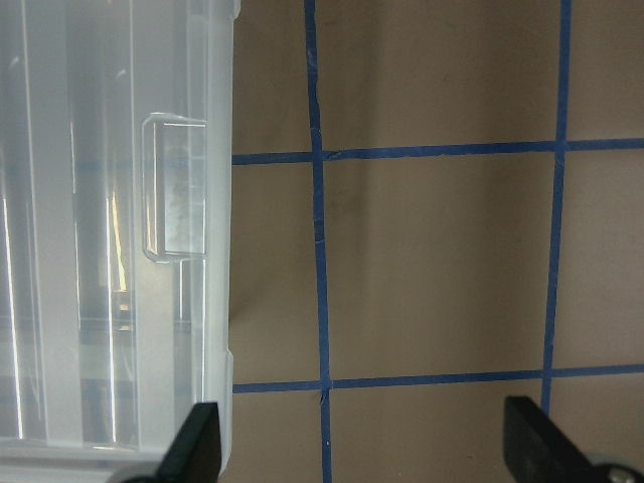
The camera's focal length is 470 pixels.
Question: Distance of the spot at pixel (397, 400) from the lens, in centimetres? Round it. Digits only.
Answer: 50

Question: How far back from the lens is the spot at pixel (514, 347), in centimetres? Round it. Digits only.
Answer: 49

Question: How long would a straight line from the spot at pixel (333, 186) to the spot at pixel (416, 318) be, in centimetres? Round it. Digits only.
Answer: 16

